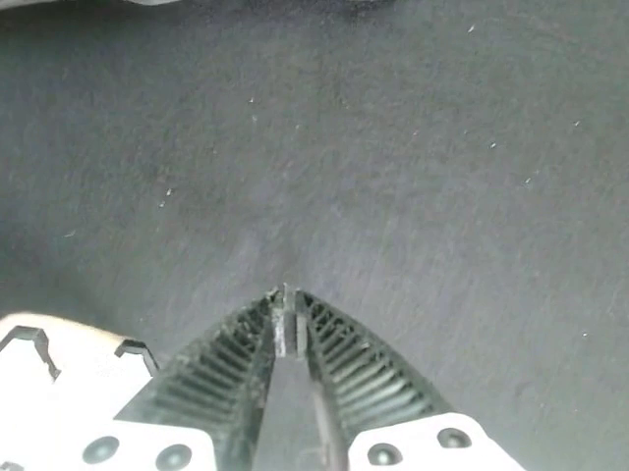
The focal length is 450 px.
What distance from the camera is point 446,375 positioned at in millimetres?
296

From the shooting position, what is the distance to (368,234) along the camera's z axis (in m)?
0.262

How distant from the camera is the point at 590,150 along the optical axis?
27.5 cm

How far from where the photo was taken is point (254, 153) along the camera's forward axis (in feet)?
0.784

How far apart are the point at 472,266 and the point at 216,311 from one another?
6.24 inches

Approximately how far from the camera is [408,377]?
0.300 feet

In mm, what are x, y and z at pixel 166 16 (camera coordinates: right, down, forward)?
(-68, -102, 215)

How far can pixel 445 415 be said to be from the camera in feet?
0.263

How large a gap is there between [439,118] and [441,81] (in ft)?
0.064

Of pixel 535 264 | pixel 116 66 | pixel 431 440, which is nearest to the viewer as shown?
pixel 431 440

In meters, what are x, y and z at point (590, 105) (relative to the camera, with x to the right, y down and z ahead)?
(0.168, -0.074, 0.268)

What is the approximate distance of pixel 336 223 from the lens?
10.11 inches

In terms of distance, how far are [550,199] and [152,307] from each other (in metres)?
0.247

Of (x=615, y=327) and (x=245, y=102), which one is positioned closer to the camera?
(x=245, y=102)

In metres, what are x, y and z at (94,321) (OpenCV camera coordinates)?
(-0.117, 0.050, 0.245)

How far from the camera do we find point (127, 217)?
9.24 inches

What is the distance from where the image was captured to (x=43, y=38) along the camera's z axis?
8.18 inches

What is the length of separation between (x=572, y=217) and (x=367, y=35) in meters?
0.173

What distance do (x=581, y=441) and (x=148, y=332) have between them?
31.9 centimetres

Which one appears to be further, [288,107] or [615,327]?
[615,327]

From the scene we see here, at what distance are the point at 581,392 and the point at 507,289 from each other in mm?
108

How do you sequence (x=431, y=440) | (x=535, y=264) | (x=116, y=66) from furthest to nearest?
(x=535, y=264), (x=116, y=66), (x=431, y=440)

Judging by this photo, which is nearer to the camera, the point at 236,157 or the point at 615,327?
the point at 236,157
